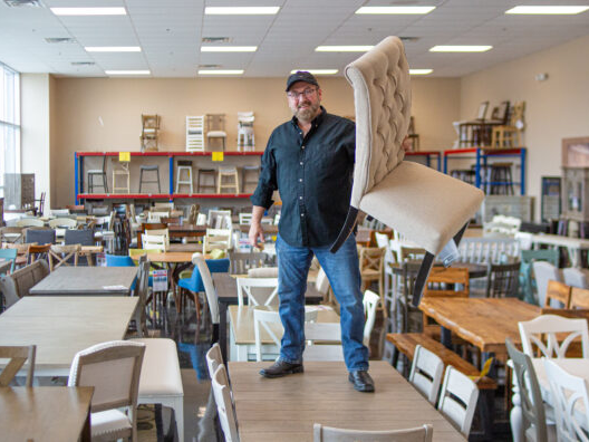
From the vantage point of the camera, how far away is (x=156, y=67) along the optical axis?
17074 millimetres

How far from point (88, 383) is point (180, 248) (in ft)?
20.9

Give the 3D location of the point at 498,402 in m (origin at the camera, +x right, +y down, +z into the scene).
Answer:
(1.59, 1.41, 5.73)

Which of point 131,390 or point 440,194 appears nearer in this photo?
point 440,194

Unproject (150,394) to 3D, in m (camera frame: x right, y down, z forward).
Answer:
(-0.77, 0.93, 4.03)

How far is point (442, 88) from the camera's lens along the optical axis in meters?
18.9

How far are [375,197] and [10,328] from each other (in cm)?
298

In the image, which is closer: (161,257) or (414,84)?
(161,257)

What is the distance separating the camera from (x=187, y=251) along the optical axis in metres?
9.40

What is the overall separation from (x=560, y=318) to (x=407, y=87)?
8.13 ft

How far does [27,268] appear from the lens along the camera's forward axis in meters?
6.54

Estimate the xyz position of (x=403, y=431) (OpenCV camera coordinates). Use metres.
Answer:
(0.33, 0.65, 2.27)

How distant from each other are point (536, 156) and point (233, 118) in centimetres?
805

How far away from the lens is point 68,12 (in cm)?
1100

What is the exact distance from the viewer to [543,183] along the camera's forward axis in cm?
1406

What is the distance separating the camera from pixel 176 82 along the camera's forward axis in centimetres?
1918

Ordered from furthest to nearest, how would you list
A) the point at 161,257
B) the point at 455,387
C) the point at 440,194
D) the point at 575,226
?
the point at 575,226
the point at 161,257
the point at 455,387
the point at 440,194

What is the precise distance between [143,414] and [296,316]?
2.47m

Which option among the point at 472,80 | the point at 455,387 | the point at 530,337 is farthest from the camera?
the point at 472,80

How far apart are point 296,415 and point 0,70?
52.1 ft

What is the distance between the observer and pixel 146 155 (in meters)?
18.9

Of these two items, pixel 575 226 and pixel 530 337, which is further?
pixel 575 226

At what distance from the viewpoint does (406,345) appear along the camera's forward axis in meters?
5.63
